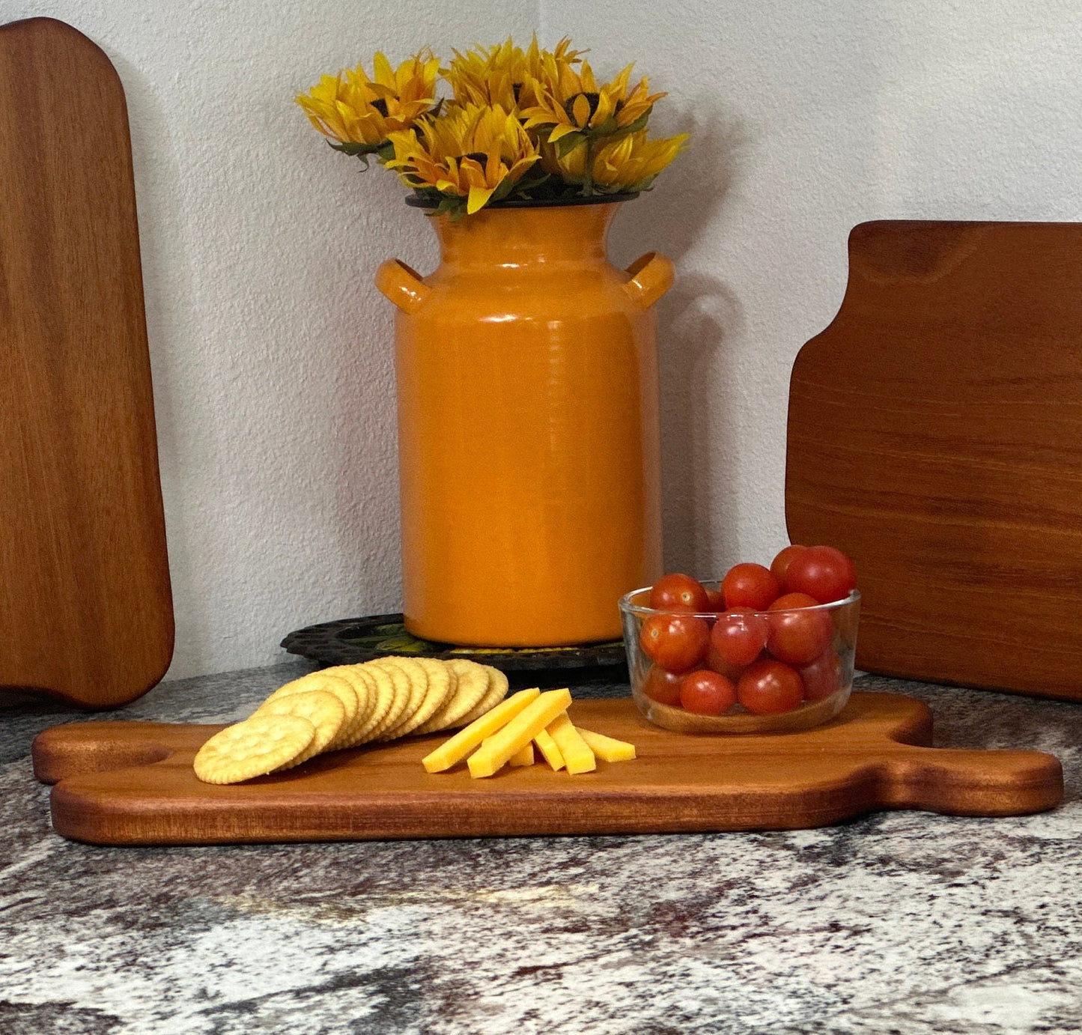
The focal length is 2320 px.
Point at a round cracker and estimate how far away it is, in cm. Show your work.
Pixel: (252, 748)
Endpoints: (195, 769), (314, 726)
Size in pixels = √((314 - 195)² + (769 - 726)²) = 127 px
Actual size ≈ 4.6 cm
Distance = focal length × actual size / size in pixels = 2320 × 4.6 / 127 = 84.0 cm
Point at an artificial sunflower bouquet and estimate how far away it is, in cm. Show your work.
Pixel: (495, 128)
Endpoints: (296, 102), (686, 141)
Size in pixels = √((686 - 296)² + (141 - 102)²) = 392 px
Actual size ≈ 17.0 cm
Distance = focal length × actual size / size in pixels = 2320 × 17.0 / 392 = 100.6 cm
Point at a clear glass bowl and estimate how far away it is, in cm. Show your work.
Pixel: (737, 718)
Endpoints: (631, 675), (851, 666)
Size in pixels = √((851 - 631)² + (675 - 666)²) = 220 px
Actual size ≈ 8.5 cm
Distance = focal length × actual size / size in pixels = 2320 × 8.5 / 220 = 89.6 cm
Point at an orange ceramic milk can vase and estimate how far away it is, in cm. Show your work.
Pixel: (526, 427)
Endpoints: (520, 644), (532, 206)
Size in pixels = √((532 - 520)² + (644 - 206)²) = 438 px
Actual size ≈ 19.4 cm
Distance = focal length × actual size / size in pixels = 2320 × 19.4 / 438 = 102.8 cm
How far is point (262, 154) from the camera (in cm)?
107.7
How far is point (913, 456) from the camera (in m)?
0.99
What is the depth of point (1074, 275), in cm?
94.0
